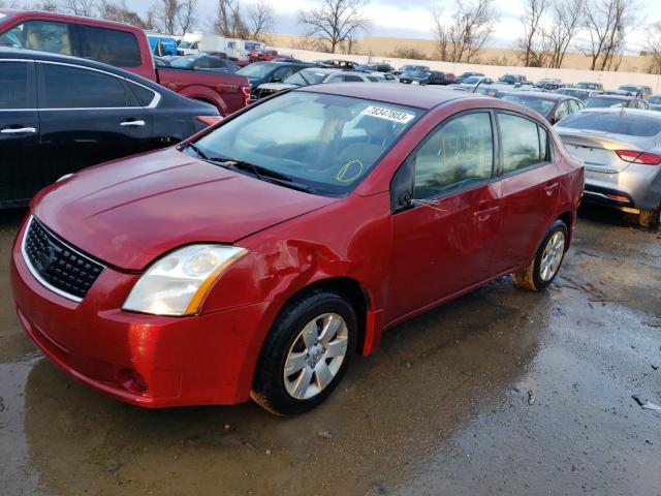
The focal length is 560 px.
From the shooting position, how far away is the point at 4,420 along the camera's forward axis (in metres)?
2.71

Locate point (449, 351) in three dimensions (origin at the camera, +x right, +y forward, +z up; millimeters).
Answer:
(820, 3842, -714)

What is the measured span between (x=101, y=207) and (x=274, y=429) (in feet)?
4.57

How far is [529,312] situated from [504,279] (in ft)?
2.52

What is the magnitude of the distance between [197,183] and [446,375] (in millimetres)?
1936

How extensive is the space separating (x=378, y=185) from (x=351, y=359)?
1.10 meters

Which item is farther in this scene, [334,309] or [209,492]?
[334,309]

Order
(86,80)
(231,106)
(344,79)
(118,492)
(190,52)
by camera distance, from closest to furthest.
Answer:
(118,492)
(86,80)
(231,106)
(344,79)
(190,52)

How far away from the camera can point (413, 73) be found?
36.2 m

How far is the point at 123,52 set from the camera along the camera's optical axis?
25.7ft

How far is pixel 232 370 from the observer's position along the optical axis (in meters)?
2.50

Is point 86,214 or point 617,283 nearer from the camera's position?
point 86,214

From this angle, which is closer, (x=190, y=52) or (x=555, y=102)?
(x=555, y=102)

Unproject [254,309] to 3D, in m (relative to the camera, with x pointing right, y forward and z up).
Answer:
(-0.33, 2.45, -0.27)

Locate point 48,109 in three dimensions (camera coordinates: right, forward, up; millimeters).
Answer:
(-2542, 5027, 1250)

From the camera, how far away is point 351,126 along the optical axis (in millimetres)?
3477

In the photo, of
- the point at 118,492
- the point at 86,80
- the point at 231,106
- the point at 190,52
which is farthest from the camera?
the point at 190,52

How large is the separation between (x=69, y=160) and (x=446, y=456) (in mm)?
4245

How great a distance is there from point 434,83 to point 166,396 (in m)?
31.6

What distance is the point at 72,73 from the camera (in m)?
5.24

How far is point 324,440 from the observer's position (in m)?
2.80

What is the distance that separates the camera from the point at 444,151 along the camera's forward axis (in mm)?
3484

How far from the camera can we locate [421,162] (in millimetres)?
3309
